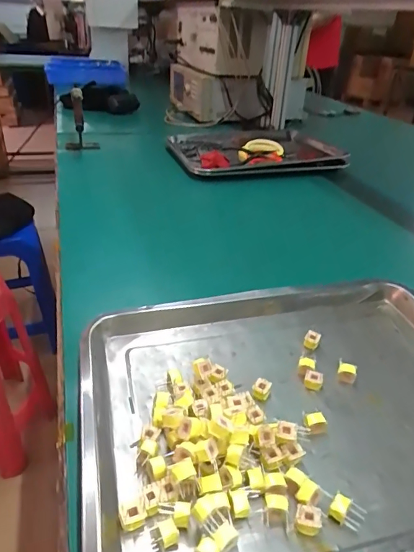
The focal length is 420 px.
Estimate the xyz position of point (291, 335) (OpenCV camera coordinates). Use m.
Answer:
(0.092, 0.064, 0.456)

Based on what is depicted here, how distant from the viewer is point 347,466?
332mm

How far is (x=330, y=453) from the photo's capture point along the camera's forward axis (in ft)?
1.116

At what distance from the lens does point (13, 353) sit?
49.03 inches

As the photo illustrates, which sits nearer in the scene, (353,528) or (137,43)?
(353,528)

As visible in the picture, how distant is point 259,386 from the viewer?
386 mm

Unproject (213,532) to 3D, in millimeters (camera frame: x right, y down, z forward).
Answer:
(4, 165, 271)

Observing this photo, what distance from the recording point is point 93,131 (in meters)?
1.157

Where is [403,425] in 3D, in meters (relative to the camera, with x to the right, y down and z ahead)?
(0.173, 0.131, 0.370)

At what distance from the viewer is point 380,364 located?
16.99 inches

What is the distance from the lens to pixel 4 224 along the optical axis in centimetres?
123.2

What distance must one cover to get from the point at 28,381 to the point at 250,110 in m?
1.107

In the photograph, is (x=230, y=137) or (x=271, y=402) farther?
(x=230, y=137)

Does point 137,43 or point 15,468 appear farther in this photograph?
point 137,43

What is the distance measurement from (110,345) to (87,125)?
925 mm

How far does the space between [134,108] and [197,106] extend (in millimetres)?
211

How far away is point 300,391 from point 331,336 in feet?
0.298

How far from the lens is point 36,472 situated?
3.763ft

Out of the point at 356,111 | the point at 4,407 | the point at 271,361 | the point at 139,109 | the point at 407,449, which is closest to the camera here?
the point at 407,449

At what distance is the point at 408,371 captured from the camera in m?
0.423

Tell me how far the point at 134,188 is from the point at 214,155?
1.163 ft

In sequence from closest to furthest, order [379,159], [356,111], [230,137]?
[230,137] < [356,111] < [379,159]

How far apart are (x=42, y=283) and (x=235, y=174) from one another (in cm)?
77.2
